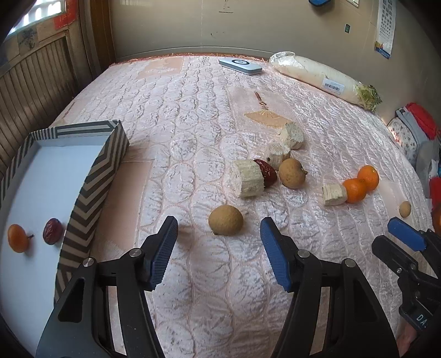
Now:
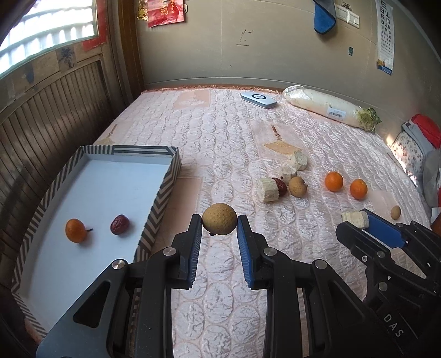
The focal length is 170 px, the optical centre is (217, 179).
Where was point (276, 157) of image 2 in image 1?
[261, 131]
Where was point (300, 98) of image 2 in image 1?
[290, 65]
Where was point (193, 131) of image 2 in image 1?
[153, 101]
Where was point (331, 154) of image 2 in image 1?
[330, 131]
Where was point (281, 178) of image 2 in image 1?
[268, 160]
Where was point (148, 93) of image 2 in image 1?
[115, 66]
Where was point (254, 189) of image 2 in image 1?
[227, 176]
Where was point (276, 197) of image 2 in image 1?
[260, 190]
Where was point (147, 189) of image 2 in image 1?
hidden
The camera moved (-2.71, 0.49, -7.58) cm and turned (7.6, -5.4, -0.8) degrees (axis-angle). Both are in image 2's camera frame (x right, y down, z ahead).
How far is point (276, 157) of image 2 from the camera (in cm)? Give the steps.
Match in image 1: (261, 131)
Lens distortion: small
With the camera's turn undone = (261, 131) rotated by (-7.6, 5.4, 0.8) degrees = (278, 154)
Parallax in y = 154 − 157 = -3 px, too small to triangulate
Depth by eye ≈ 27.8 cm
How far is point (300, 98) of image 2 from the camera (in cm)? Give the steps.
Match in image 1: (290, 65)
Lens distortion: too large to triangulate
Depth by eye ≈ 39.5 cm
